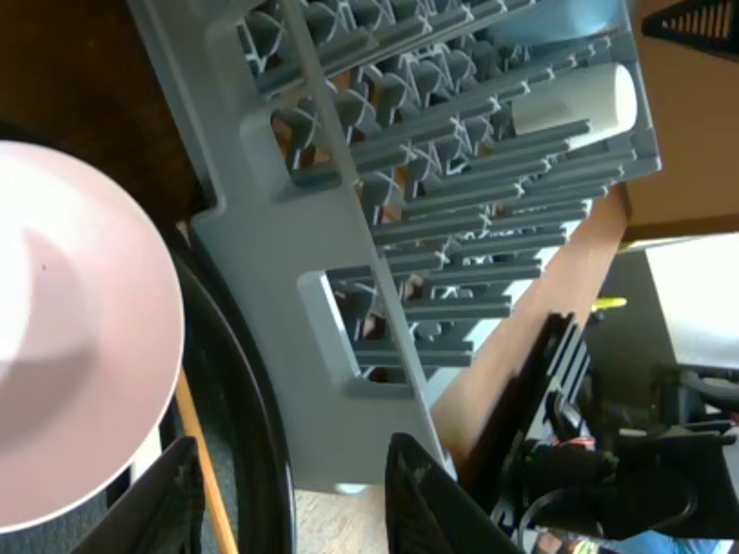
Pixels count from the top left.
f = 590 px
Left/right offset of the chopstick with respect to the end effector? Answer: 0.048 metres to the left
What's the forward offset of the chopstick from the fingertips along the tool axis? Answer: 0.137 metres
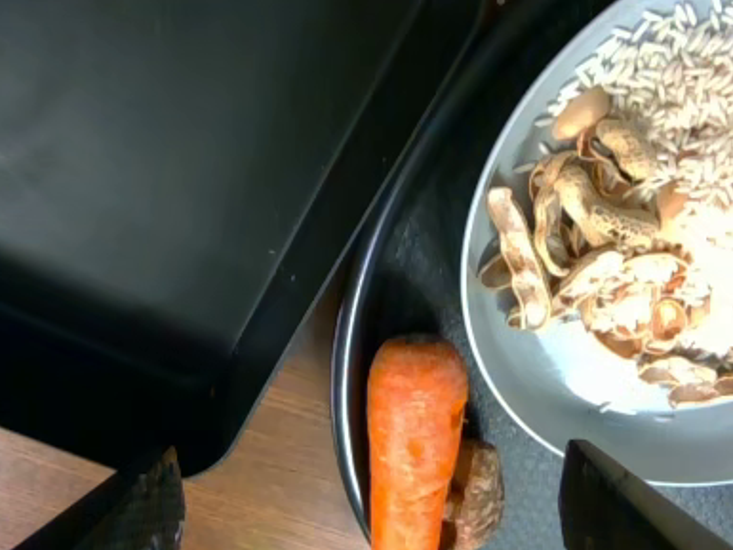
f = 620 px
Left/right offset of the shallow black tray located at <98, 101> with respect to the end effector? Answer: 0.083 metres to the left
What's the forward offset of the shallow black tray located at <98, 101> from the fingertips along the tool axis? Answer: 0.116 metres
